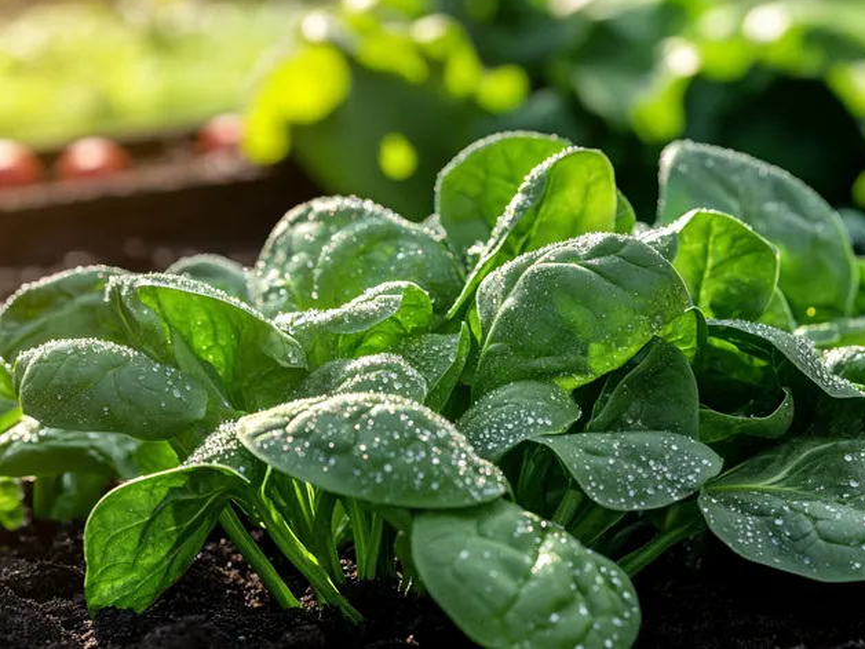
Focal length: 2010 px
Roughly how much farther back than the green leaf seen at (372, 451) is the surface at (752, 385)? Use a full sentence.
The difference in camera distance, the surface at (752, 385) minus the green leaf seen at (372, 451), is 13.1 cm.

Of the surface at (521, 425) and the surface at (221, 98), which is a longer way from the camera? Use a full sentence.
In this photo, of the surface at (521, 425) and the surface at (221, 98), the more distant one is the surface at (221, 98).

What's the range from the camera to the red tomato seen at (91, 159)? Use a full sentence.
Measured from the camera, the red tomato seen at (91, 159) is 161.8 cm away.

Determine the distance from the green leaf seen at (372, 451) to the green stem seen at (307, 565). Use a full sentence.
From the green leaf seen at (372, 451) to the green stem seen at (307, 565) it is 9.0 cm.

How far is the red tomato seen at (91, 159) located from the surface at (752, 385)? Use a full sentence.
As the crow flies, the red tomato seen at (91, 159) to the surface at (752, 385) is 98.4 cm.

